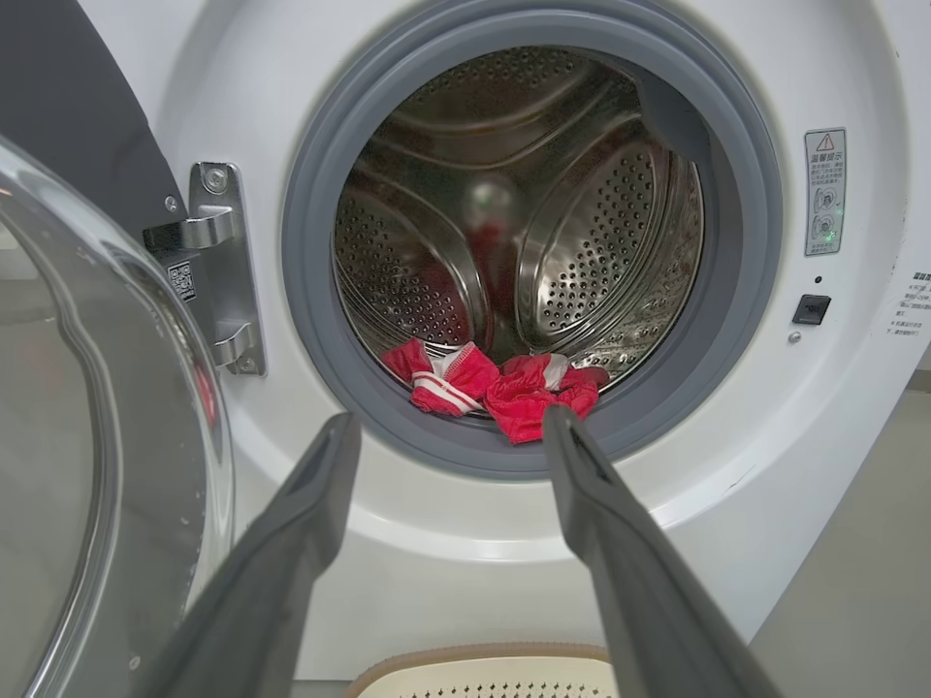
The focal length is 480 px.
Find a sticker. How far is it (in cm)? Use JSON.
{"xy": [825, 142], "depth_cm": 27.8}
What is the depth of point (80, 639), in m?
0.194
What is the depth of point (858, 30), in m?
0.245
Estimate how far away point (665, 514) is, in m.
0.394
